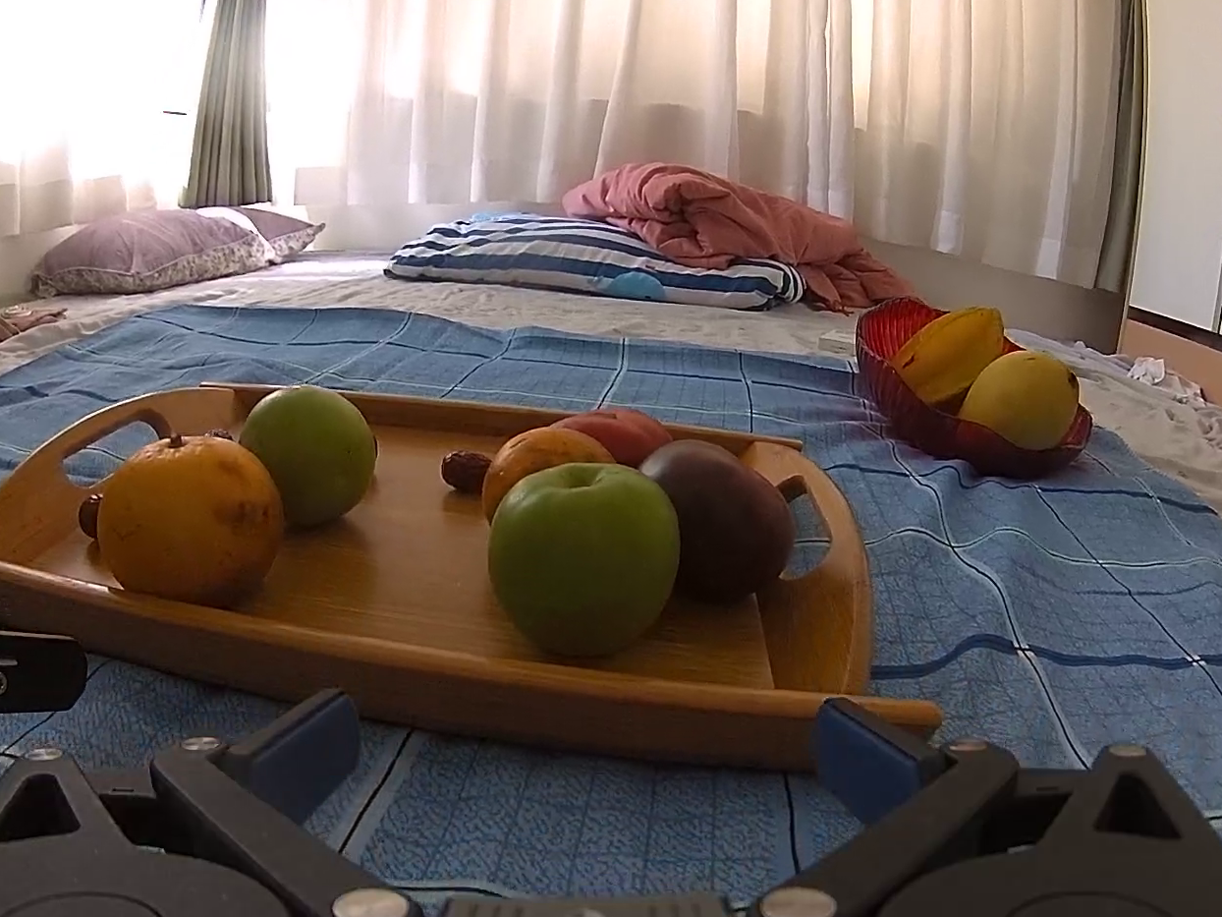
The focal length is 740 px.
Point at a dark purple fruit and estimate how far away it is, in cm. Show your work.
Location: (729, 521)
Edge pixels: (700, 441), (749, 596)
Apparent span = sqrt((749 - 700)**2 + (596 - 441)**2) = 163 px
True span ~ 5.7 cm
Depth = focal length * true span / apparent span = 740 * 5.7 / 163 = 25.9 cm
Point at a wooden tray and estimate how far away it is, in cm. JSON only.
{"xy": [399, 671], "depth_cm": 19.1}
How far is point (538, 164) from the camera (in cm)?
159.6
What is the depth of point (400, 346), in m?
0.630
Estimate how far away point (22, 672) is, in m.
0.133
